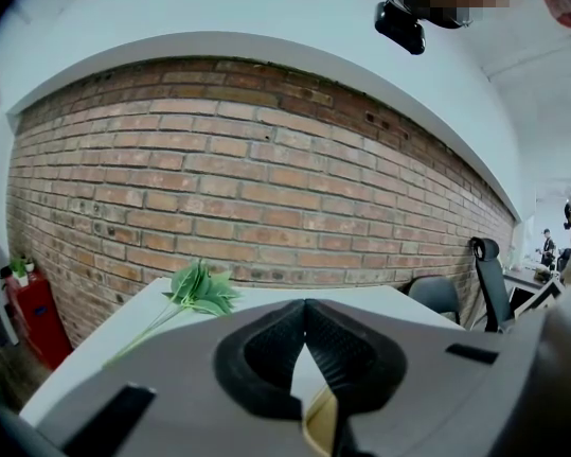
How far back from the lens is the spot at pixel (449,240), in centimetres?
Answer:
approximately 58.8 cm
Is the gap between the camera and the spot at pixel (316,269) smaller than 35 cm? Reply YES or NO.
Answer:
NO
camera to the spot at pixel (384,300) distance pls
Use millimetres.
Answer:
approximately 418 mm
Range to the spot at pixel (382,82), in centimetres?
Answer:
approximately 31.6 cm
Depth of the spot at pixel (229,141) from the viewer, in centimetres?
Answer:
approximately 40.2 cm
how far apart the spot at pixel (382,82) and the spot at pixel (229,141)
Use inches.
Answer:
approximately 19.2 in
